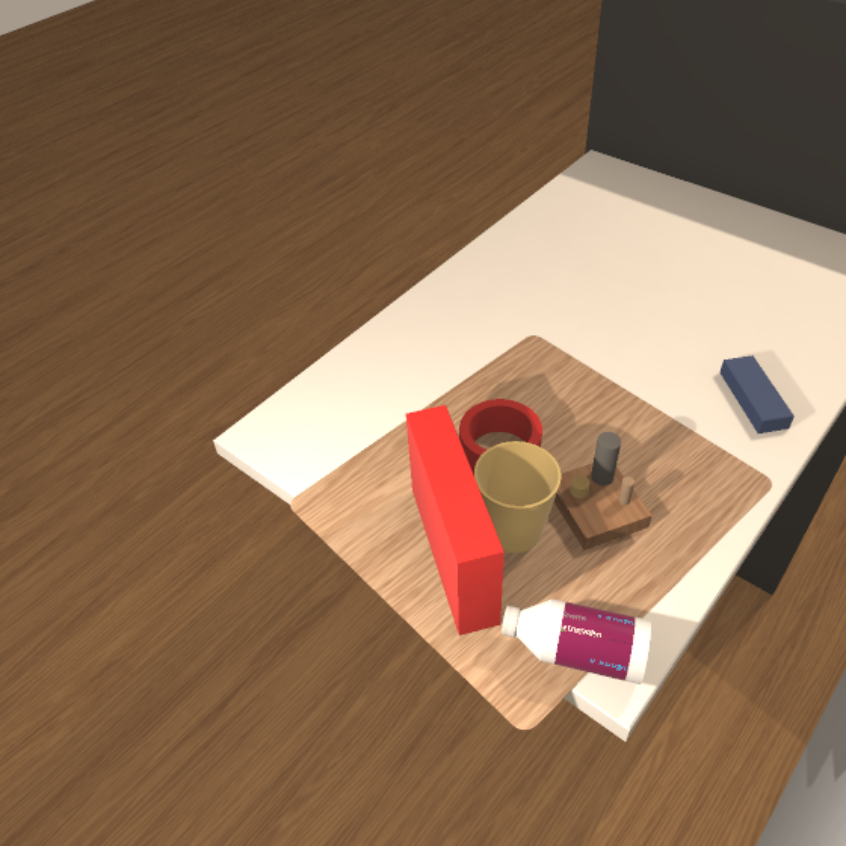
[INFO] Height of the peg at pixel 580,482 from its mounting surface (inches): 0.6
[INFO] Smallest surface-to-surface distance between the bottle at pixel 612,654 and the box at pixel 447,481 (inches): 0.2
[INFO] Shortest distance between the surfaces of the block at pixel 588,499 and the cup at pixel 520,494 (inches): 1.0
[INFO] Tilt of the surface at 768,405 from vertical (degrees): 90
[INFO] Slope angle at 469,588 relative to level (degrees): 90
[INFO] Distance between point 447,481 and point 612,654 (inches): 8.9
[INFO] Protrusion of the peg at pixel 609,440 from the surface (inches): 2.5
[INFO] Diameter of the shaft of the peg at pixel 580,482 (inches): 0.8
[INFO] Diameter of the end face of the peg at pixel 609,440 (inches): 1.0
